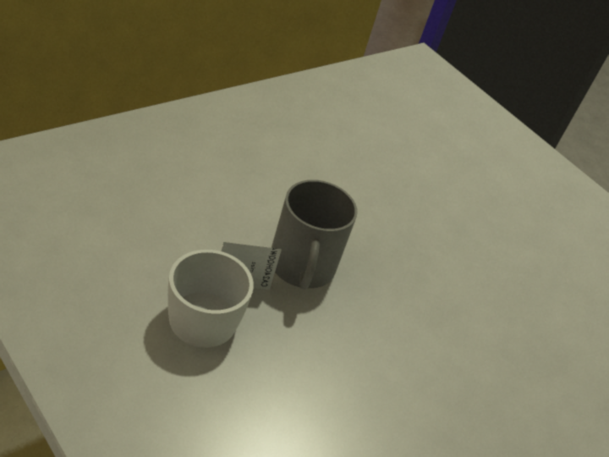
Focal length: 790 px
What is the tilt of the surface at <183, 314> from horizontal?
86 deg.
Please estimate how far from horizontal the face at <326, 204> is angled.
90 deg.
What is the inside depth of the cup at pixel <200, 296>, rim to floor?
62 mm.
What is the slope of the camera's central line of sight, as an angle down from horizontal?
43 deg.
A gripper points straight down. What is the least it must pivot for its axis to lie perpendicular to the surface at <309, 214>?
90 deg.
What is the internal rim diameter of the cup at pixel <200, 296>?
82 mm.
